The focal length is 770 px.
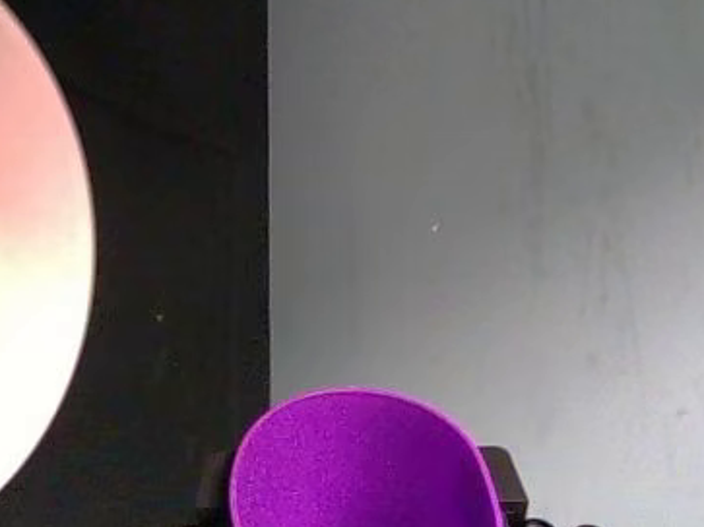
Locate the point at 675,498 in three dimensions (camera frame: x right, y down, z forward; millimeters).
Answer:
(271, 196, 675)

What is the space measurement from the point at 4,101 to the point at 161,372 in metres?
0.208

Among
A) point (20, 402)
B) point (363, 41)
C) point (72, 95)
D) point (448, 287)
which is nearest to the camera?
point (20, 402)

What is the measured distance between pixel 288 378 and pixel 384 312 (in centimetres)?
12.5

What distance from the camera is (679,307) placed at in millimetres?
685

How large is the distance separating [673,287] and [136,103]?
0.511m

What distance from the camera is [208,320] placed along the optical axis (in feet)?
1.376

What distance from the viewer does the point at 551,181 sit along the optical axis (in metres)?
0.728

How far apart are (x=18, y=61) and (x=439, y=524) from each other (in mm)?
153

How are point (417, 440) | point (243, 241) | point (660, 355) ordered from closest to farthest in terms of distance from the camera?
1. point (417, 440)
2. point (243, 241)
3. point (660, 355)

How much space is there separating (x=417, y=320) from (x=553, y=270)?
0.137 meters

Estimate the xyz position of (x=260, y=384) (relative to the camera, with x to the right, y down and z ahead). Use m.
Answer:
(-0.056, 0.074, 0.473)

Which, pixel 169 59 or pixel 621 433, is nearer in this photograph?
pixel 169 59

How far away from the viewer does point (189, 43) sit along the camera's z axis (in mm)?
413

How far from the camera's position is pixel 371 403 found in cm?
16.4

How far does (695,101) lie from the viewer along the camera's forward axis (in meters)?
0.693

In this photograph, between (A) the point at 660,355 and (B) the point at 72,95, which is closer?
(B) the point at 72,95

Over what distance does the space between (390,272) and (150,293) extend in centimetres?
42.2

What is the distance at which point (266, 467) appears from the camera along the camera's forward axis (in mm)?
162

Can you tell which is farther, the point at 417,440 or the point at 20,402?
the point at 20,402

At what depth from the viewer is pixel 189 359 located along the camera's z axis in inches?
15.87

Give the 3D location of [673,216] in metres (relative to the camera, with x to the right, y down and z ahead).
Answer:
(0.284, -0.043, 0.692)

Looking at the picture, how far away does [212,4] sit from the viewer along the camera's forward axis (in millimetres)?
437
